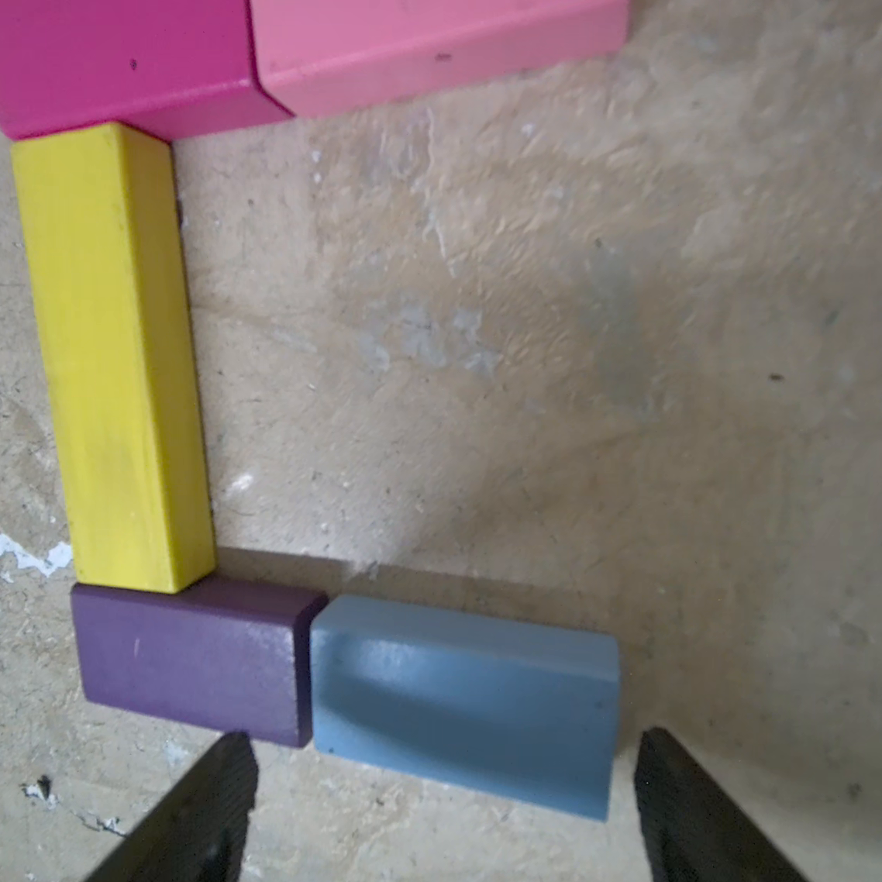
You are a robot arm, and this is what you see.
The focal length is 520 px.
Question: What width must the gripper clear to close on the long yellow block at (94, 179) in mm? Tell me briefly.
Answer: Width-wise, the long yellow block at (94, 179) comes in at 31mm.

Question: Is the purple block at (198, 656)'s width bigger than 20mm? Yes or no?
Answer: yes

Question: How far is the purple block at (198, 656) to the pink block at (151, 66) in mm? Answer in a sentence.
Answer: The direct distance between the purple block at (198, 656) and the pink block at (151, 66) works out to 109mm.

